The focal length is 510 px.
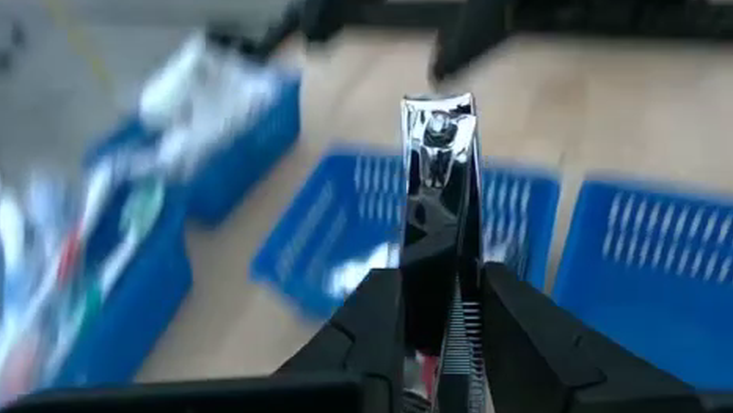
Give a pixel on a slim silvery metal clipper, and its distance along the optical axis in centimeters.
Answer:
(440, 173), 9.4 centimeters

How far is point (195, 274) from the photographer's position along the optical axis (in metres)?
0.361

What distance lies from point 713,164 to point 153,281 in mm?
384

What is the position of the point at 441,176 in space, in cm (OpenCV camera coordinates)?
(1.4, -0.6, 9.4)

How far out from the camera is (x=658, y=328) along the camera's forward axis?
0.265 meters

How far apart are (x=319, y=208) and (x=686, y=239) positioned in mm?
217

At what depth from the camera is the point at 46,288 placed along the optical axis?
0.286 meters

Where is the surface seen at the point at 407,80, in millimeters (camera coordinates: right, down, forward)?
(41, -124, 496)

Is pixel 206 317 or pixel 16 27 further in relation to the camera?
pixel 16 27

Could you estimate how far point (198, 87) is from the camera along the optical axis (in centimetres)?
37.3

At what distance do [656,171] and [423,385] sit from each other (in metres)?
0.330

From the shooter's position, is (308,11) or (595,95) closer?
(308,11)

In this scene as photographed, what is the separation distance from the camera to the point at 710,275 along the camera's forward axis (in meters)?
0.276

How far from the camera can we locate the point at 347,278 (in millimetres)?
324

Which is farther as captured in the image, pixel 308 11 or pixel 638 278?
pixel 638 278

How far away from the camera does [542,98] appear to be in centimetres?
43.8

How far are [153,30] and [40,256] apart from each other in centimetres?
303.9

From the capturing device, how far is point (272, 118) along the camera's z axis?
1.339 feet
